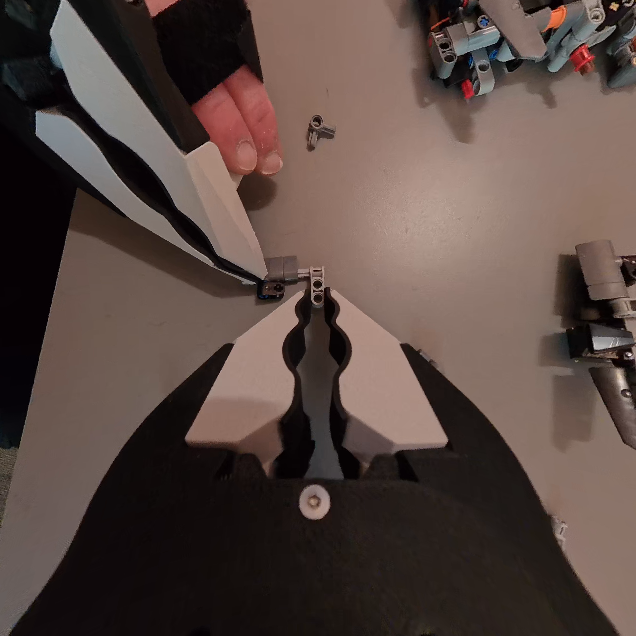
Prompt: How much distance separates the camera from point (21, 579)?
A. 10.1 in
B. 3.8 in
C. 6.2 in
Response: C. 6.2 in

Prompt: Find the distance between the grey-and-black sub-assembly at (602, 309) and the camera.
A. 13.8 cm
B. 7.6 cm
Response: A. 13.8 cm

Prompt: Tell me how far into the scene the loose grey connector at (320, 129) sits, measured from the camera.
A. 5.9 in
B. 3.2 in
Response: A. 5.9 in

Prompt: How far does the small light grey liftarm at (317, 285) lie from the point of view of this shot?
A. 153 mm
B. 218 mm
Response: A. 153 mm

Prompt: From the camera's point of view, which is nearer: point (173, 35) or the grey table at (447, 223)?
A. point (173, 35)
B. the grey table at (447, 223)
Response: A. point (173, 35)

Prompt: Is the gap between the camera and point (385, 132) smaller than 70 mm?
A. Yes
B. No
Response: B. No

